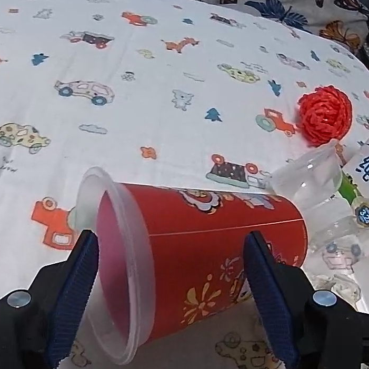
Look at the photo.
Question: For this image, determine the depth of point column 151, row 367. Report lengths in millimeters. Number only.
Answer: 160

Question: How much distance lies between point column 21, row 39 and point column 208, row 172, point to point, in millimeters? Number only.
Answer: 240

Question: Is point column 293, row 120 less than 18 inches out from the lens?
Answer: Yes.

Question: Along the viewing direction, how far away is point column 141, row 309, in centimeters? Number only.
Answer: 11.0

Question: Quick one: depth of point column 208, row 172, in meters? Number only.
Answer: 0.251

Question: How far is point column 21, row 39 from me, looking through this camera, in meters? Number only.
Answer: 0.286

